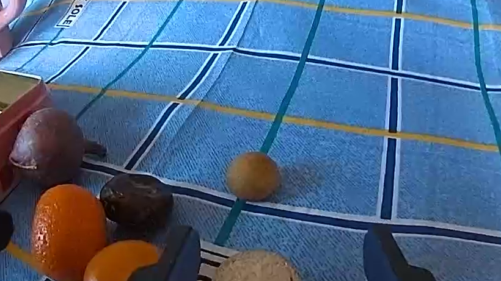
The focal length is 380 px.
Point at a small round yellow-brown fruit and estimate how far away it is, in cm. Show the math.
Pixel: (252, 175)
Edges: (226, 176), (280, 176)
Size in pixels = 280 - 226 = 54 px
Physical size ≈ 2.8 cm
Distance from the camera = focal length × physical size / size in pixels = 380 × 2.8 / 54 = 19.7 cm
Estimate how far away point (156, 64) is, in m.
0.323
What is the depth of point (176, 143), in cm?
23.6
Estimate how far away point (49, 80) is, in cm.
31.6
